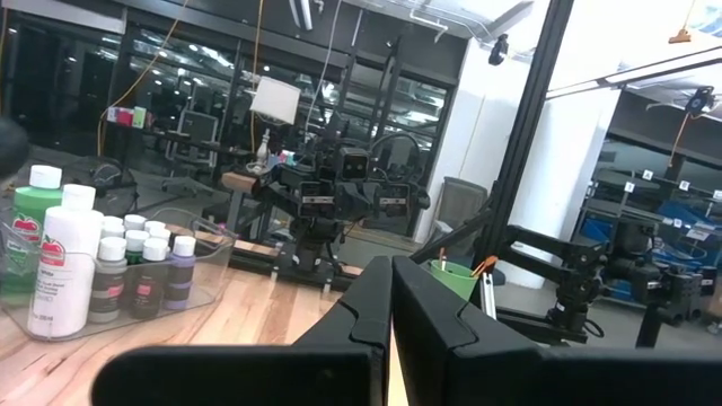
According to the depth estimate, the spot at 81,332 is 0.41 metres from the camera.
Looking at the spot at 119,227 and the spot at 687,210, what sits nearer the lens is the spot at 119,227.
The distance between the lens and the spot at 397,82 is 4.08 metres.
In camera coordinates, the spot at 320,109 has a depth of 3.89 metres.
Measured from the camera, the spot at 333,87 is 3.86 metres away.
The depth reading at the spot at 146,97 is 3.77 metres.
